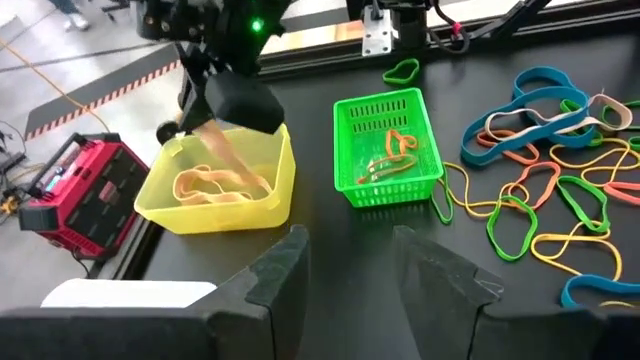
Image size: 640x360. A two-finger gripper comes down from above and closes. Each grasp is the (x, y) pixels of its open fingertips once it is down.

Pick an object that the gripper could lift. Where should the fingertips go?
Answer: [[330, 155], [356, 149]]

